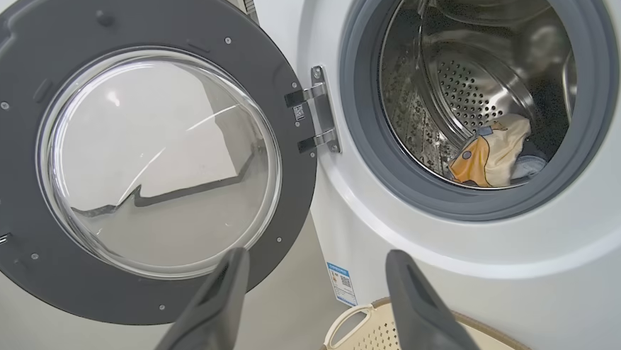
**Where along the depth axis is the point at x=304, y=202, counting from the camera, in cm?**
around 54.4 cm

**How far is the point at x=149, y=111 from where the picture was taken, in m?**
around 0.386 m

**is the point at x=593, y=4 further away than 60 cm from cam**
no

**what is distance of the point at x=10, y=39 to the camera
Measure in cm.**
around 33.2 cm

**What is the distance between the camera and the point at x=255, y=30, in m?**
around 0.454 m

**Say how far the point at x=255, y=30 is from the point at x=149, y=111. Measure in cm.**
around 17.1 cm

